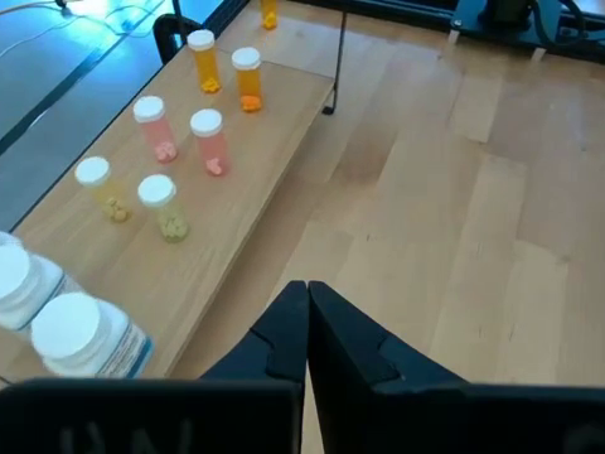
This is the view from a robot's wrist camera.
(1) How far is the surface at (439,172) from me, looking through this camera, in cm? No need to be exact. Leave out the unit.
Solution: 46
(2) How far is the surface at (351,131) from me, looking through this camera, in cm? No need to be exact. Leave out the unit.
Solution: 50
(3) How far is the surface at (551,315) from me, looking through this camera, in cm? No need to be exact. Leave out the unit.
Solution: 37
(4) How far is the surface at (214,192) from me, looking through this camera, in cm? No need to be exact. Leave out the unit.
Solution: 38
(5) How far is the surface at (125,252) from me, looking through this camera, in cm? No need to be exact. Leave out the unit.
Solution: 34
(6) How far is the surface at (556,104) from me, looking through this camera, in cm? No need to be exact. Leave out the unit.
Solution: 54
